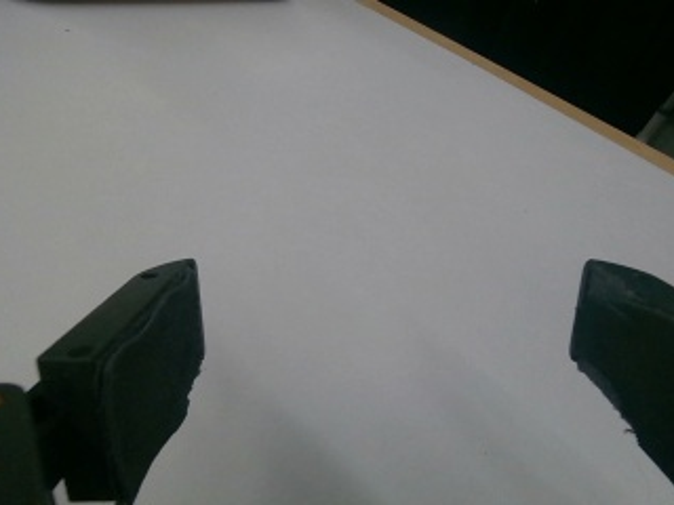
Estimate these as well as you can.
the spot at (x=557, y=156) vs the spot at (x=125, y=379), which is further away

spot at (x=557, y=156)

